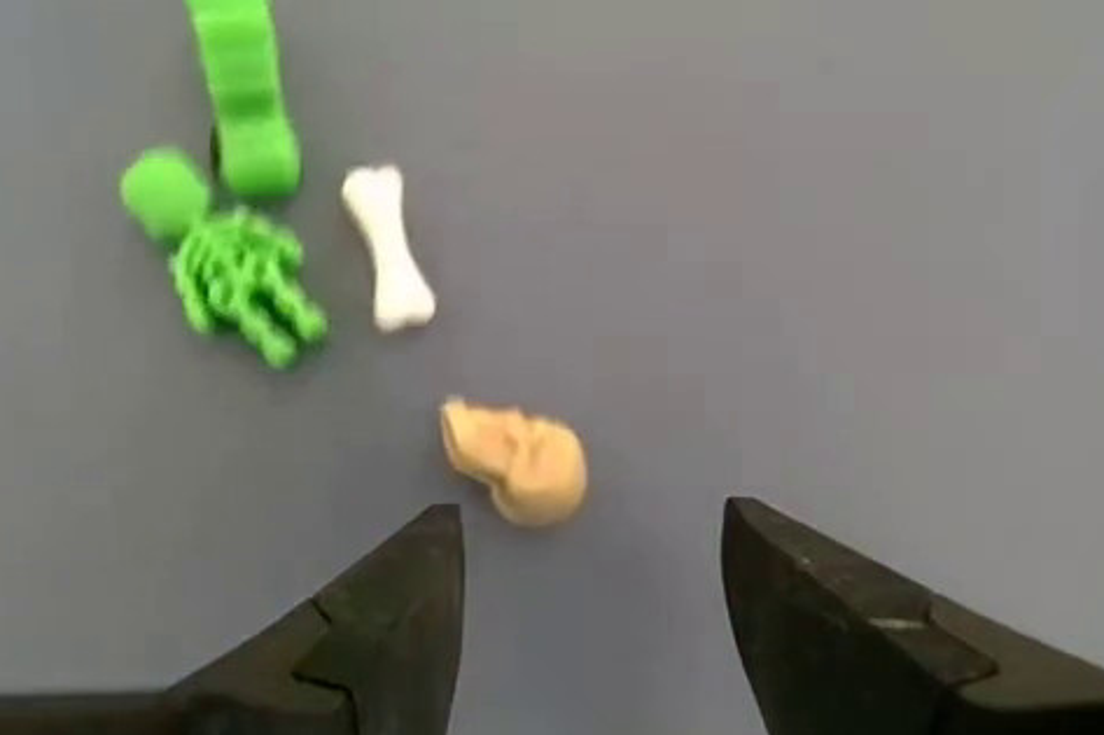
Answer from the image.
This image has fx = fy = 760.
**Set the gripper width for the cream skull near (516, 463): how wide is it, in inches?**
0.9 inches.

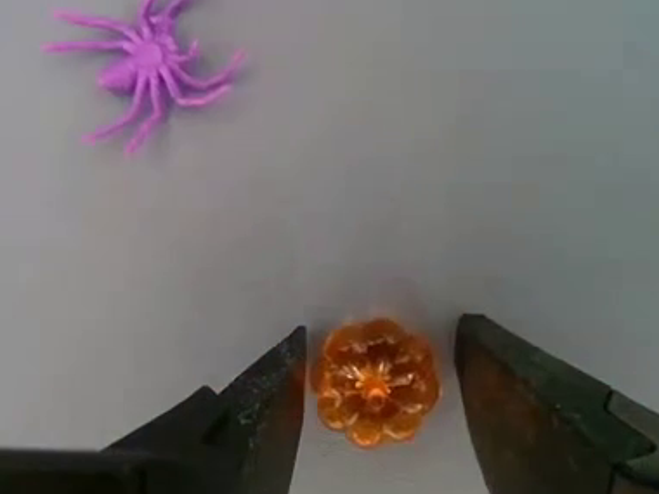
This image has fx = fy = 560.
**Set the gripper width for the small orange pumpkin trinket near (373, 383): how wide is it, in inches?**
0.8 inches.

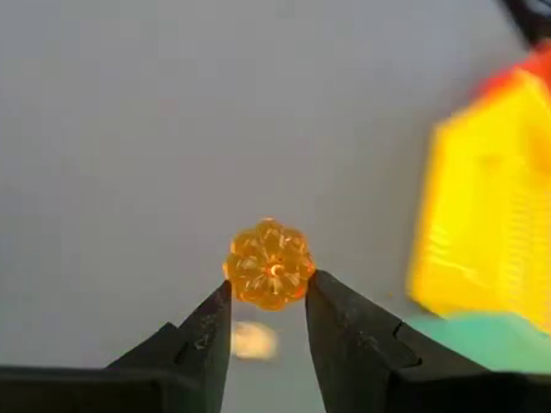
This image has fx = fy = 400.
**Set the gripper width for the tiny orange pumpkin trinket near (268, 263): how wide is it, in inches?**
0.8 inches.

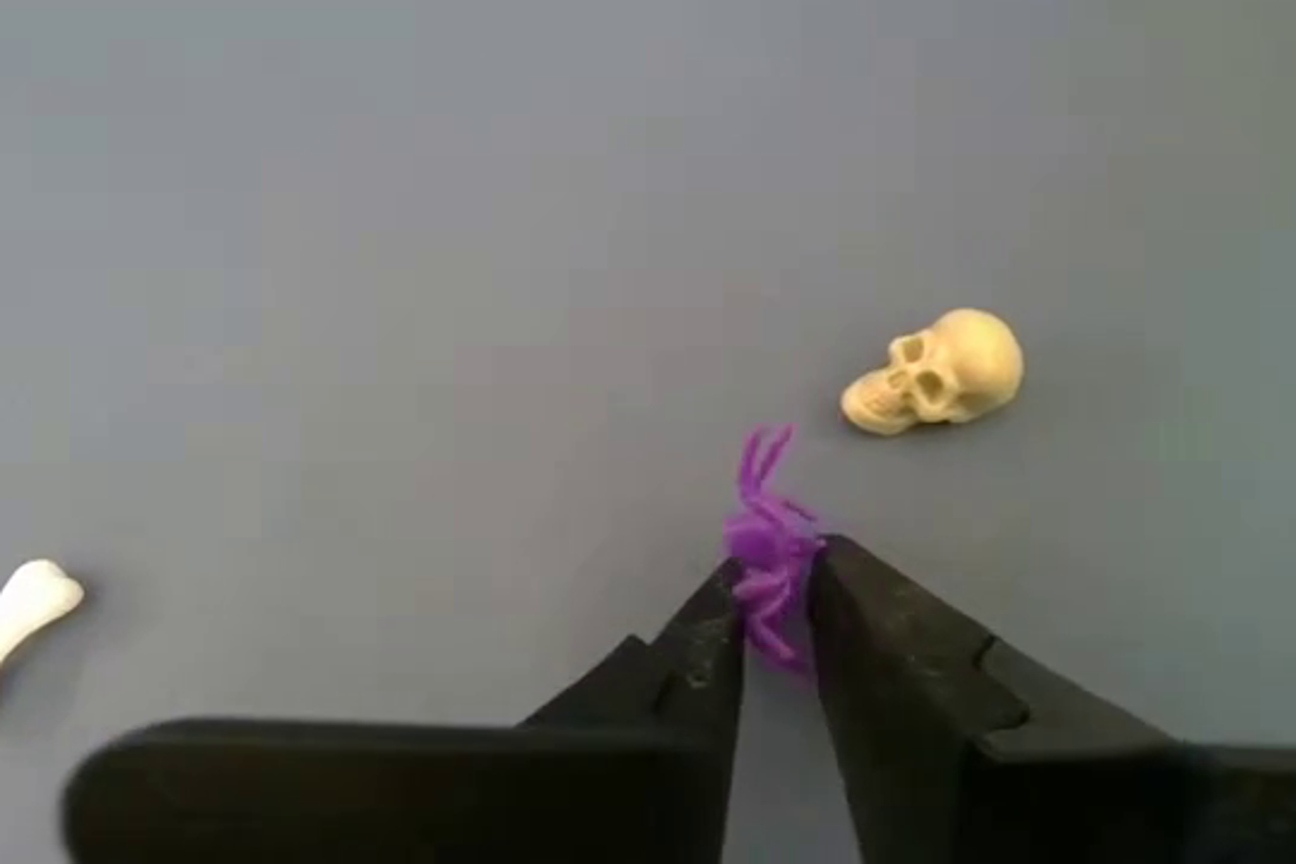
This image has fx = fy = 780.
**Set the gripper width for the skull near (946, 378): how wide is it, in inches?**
0.5 inches.

